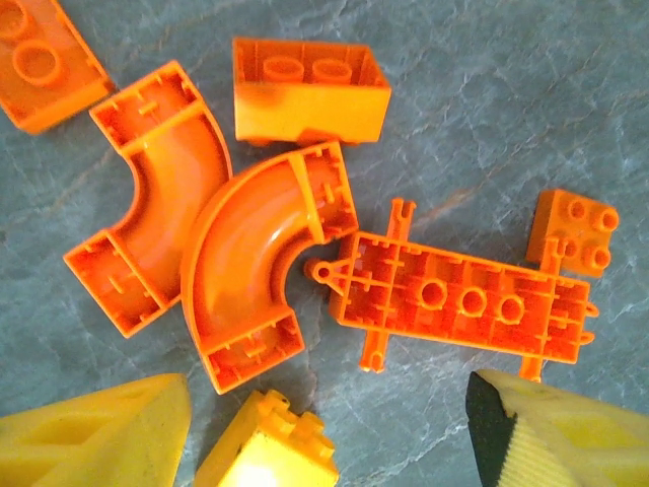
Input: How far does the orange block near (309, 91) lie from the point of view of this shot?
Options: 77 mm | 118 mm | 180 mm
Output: 118 mm
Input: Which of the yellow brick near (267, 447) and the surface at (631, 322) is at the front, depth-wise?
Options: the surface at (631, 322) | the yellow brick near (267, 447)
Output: the yellow brick near (267, 447)
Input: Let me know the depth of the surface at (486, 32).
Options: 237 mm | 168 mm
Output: 168 mm
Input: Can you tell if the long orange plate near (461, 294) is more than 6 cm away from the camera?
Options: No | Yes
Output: Yes
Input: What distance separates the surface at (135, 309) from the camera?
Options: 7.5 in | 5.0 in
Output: 5.0 in
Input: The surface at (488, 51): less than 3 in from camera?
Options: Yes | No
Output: No
